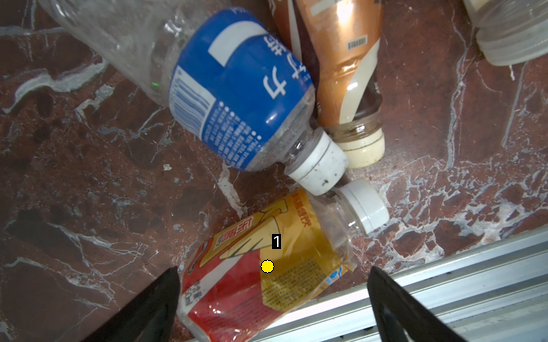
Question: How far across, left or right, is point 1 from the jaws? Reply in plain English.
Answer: That's 2 mm to the left.

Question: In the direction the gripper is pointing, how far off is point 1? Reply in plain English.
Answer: 8 mm or so.

